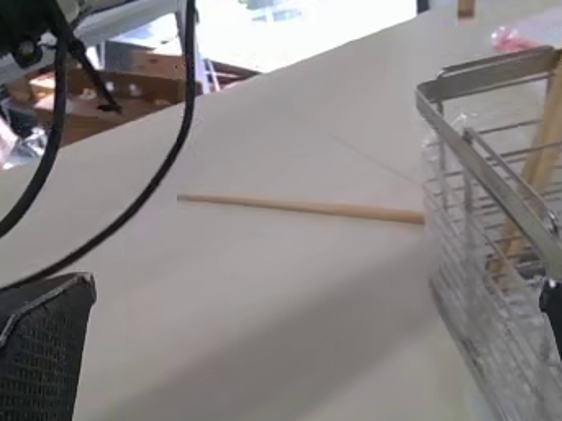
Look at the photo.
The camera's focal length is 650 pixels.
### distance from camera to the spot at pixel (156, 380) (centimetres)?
37.9 centimetres

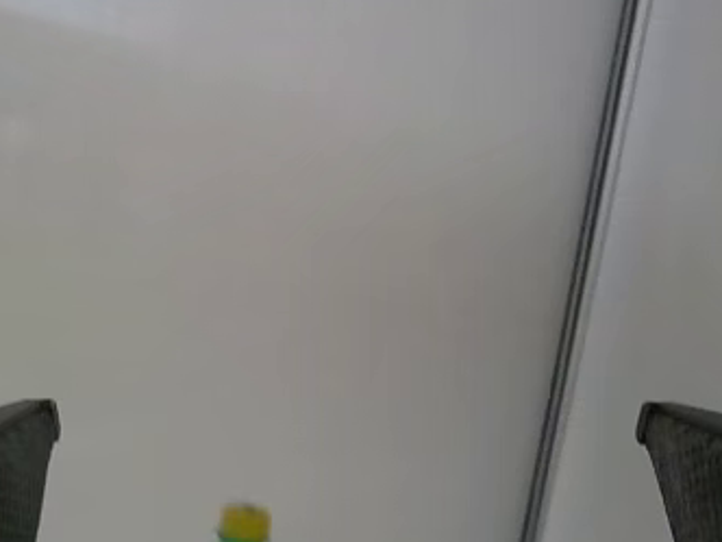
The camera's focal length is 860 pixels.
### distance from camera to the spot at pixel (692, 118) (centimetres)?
91.5 centimetres

